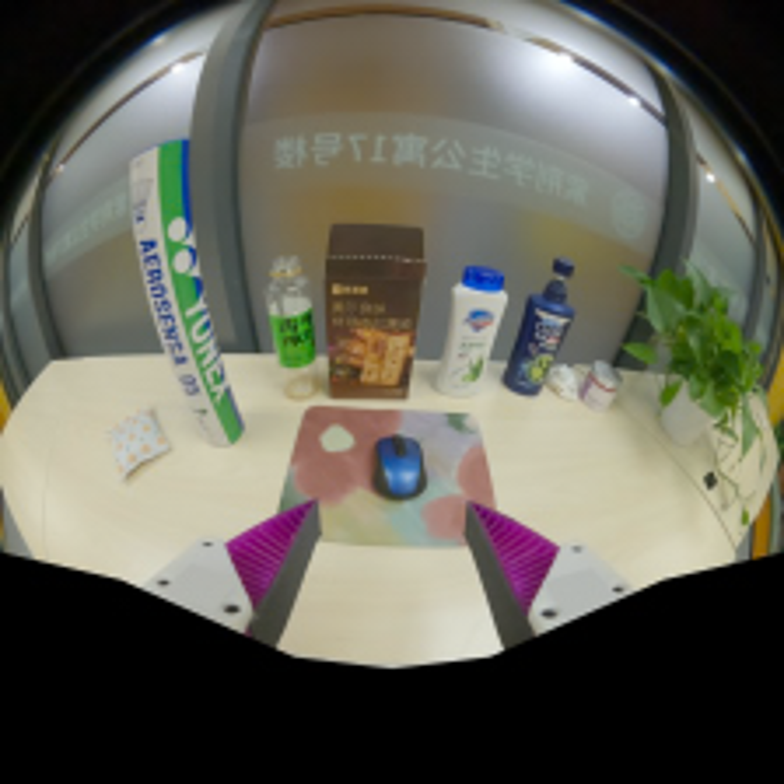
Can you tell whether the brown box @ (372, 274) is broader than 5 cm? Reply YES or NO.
YES
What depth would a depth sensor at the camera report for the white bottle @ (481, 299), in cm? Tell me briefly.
About 37.3 cm.
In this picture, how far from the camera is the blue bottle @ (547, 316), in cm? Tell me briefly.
About 39.7 cm from the camera.
